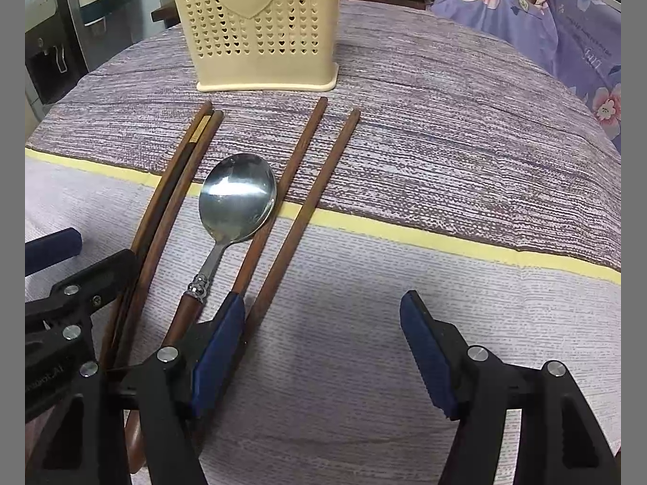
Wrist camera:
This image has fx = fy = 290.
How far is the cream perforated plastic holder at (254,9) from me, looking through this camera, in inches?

Maybe 6.4 inches.

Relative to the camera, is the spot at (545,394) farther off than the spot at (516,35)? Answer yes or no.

No.

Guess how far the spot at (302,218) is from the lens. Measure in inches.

The camera is 6.1 inches from the spot at (302,218).

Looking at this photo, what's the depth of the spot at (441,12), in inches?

Estimated at 20.1 inches.

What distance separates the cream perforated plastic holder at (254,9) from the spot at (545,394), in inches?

Around 10.5 inches, point to point.

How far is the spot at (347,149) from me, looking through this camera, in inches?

It's roughly 7.4 inches from the lens.

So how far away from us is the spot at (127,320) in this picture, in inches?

Roughly 4.8 inches from the viewpoint.

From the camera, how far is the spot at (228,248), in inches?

It's about 5.8 inches away.

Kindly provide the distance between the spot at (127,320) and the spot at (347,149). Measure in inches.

Best guess: 6.7 inches.

